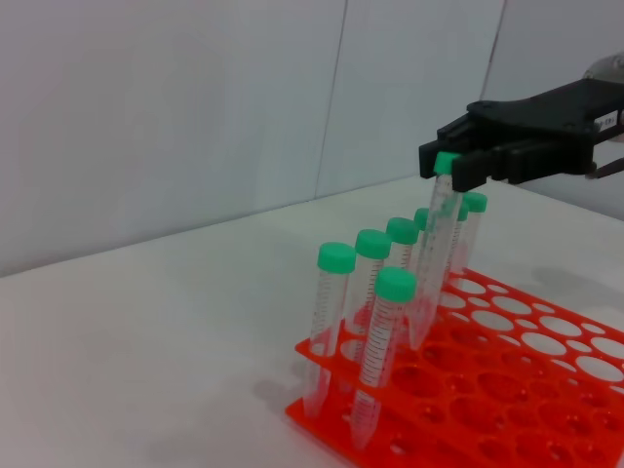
pixel (526, 373) z distance from camera ... 37.0 cm
depth diff pixel (575, 248) - pixel (200, 150) ... 15.0 cm
pixel (252, 137) observed depth ... 63.1 cm
nearer of pixel (380, 212) and pixel (440, 353) ... pixel (440, 353)
